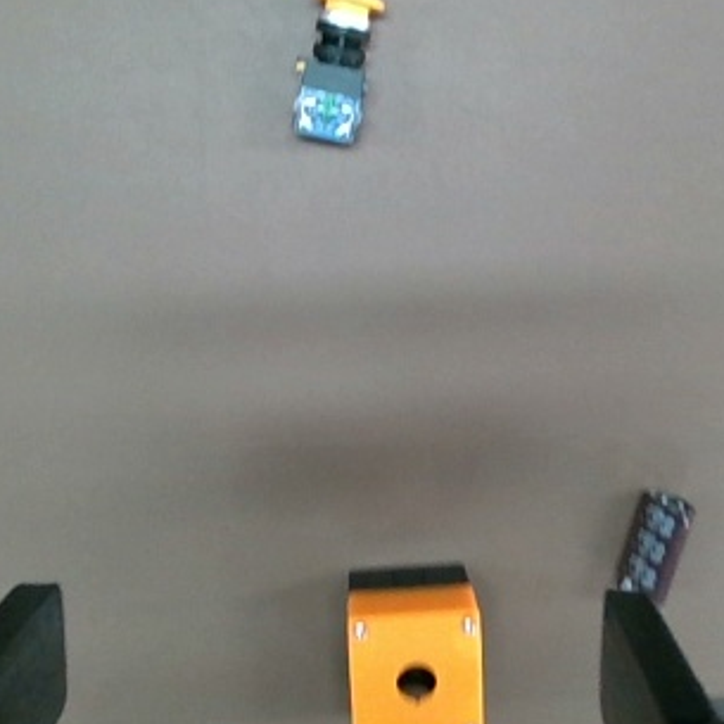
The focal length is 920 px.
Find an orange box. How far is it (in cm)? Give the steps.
Pixel: (414, 618)
Edge pixels: (351, 662), (481, 656)
Apparent size = sqrt((481 - 351)^2 + (662 - 656)^2) = 130 px
Actual size ≈ 7.1 cm
Distance from the camera = focal length * actual size / apparent size = 920 * 7.1 / 130 = 50.2 cm
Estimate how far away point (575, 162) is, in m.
0.531
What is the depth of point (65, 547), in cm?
54.2
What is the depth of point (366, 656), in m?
0.498
